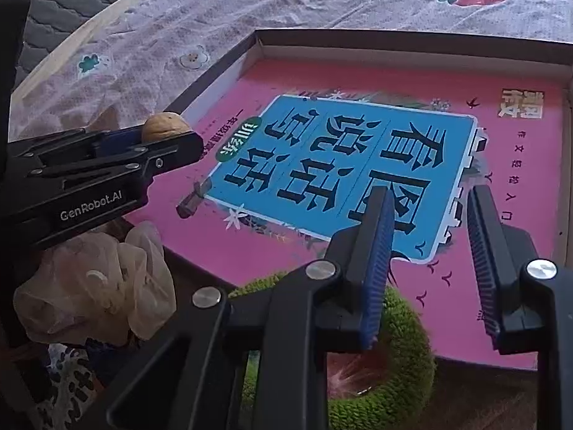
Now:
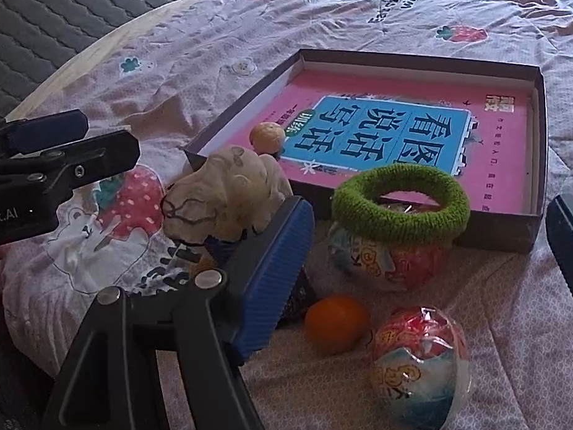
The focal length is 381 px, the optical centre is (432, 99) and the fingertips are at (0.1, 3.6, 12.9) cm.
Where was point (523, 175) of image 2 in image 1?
[554, 238]
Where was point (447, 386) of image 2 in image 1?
out of view
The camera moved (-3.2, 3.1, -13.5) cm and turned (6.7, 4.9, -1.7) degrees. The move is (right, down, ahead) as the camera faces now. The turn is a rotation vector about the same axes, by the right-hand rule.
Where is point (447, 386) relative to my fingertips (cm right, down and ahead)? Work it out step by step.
Match in image 1: out of view, so can't triangulate
Depth by eye: about 13.8 cm
Right of the camera: about 0.7 cm
Down from the camera: about 13.1 cm
Offset = (right, down, depth) - fingertips = (0.7, 13.1, 13.8) - (0.1, 3.6, 12.9) = (0.6, 9.5, 0.9) cm
Is that point where the fingertips would close? no
